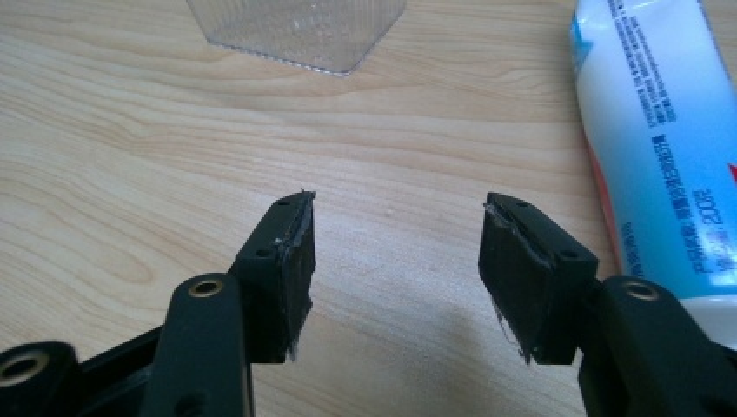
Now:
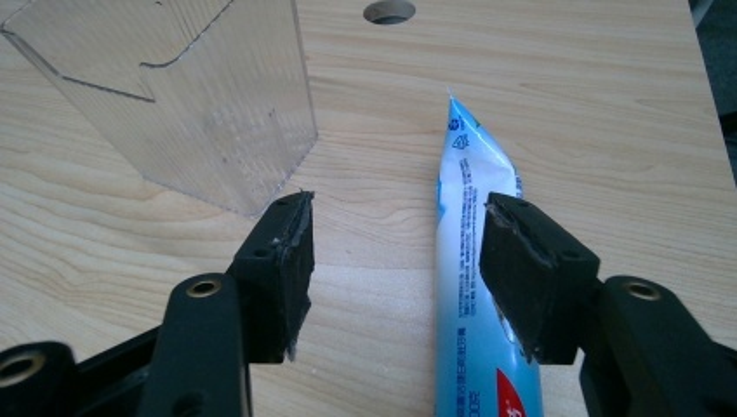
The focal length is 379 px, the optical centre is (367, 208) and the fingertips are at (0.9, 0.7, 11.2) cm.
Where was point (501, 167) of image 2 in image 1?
out of view
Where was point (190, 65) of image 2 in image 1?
out of view
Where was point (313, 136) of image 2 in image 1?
[401, 5]
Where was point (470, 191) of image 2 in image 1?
[625, 22]
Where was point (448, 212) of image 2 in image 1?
[600, 45]
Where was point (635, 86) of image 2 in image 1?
out of view
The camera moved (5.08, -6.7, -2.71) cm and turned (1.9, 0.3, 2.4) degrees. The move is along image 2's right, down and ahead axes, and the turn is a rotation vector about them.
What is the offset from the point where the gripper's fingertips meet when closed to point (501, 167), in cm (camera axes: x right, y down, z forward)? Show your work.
In image 1: out of view, so can't triangulate
Depth: about 17.6 cm
Right of the camera = (x - centre x) * depth / focal length = (501 - 367) * 17.6 / 379 = 6.2 cm
Down from the camera = (y - centre y) * depth / focal length = (167 - 208) * 17.6 / 379 = -1.9 cm
From the fingertips = (right, down, depth) - fingertips = (6.2, -1.9, 17.6) - (0.9, 0.7, 11.2) = (5.3, -2.6, 6.4) cm
Between the fingers? no
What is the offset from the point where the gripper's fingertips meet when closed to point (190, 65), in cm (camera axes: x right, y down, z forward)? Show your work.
In image 1: out of view, so can't triangulate
Depth: about 14.3 cm
Right of the camera = (x - centre x) * depth / focal length = (190 - 367) * 14.3 / 379 = -6.7 cm
Down from the camera = (y - centre y) * depth / focal length = (65 - 208) * 14.3 / 379 = -5.4 cm
From the fingertips = (right, down, depth) - fingertips = (-6.7, -5.4, 14.3) - (0.9, 0.7, 11.2) = (-7.6, -6.1, 3.1) cm
Between the fingers? no
